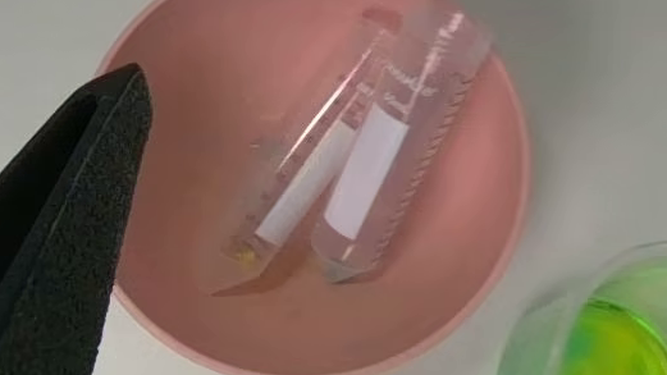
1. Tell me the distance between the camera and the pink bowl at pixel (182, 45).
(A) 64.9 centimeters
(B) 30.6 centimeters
B
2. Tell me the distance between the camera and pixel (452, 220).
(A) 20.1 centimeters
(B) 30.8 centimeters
B
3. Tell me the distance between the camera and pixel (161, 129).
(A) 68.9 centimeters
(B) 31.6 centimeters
B
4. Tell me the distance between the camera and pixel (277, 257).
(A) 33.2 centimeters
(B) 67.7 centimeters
A
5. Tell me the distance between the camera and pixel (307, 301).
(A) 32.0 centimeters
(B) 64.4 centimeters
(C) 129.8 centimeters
A
